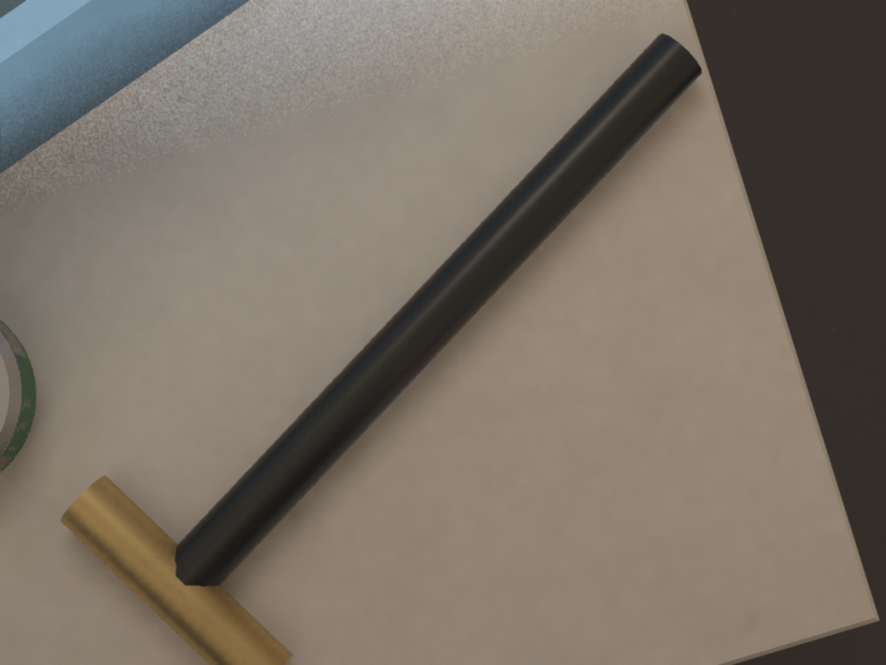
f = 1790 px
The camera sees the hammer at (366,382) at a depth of 75 cm.
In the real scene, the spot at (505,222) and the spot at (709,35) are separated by 71 cm, point to point.
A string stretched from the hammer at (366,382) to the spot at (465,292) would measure 6 cm.
